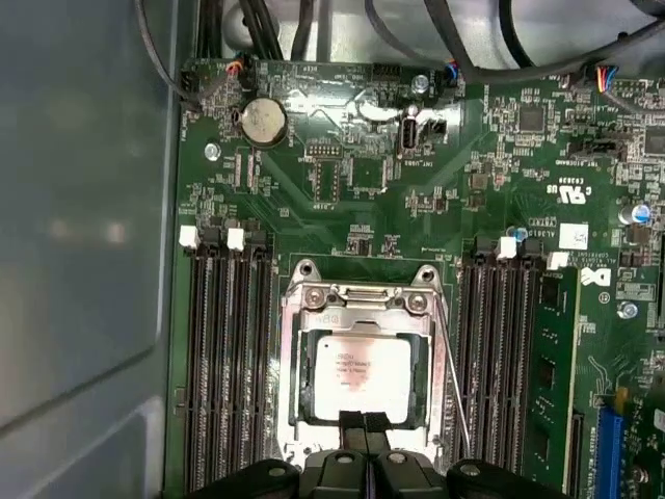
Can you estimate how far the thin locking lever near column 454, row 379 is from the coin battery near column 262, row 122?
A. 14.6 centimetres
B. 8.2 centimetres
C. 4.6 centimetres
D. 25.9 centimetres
A.
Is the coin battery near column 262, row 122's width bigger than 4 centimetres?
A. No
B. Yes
A.
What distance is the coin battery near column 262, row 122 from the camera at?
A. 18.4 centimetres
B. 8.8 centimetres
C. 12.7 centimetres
A.
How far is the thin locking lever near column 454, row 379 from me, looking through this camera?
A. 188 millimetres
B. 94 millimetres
A.
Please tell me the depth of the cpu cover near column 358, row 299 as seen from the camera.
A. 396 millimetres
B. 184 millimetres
B.
